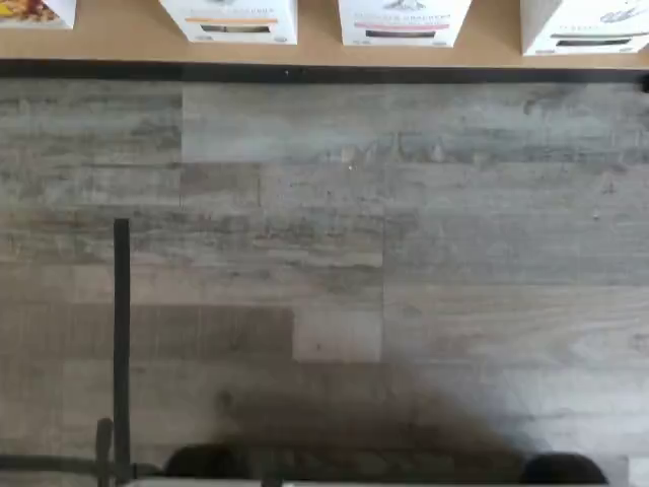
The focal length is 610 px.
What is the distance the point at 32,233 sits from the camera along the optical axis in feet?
2.481

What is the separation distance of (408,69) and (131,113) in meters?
0.340

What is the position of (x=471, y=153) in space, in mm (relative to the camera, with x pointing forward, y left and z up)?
(731, -165, 120)

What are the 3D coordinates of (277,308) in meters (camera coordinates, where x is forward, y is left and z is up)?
(0.737, 0.068, -0.066)

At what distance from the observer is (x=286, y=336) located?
0.736 metres

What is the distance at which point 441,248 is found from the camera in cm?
72.8

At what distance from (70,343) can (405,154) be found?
467mm

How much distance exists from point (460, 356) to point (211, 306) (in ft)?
0.999

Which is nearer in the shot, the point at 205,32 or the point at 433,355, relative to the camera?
the point at 205,32

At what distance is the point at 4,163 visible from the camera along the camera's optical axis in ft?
2.488

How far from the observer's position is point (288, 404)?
2.403ft

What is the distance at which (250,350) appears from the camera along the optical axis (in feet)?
2.420

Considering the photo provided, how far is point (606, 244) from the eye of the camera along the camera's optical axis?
719 mm

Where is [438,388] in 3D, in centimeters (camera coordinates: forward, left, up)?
(72.2, -12.4, -15.7)

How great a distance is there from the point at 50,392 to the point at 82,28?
1.403 feet

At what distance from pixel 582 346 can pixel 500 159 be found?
238 mm

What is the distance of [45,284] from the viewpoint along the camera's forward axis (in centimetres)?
75.4

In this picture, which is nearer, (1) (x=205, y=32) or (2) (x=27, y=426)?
(1) (x=205, y=32)

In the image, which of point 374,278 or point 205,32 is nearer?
point 205,32

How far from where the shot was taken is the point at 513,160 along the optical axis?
0.728 m

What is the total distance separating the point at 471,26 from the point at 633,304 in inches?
14.47
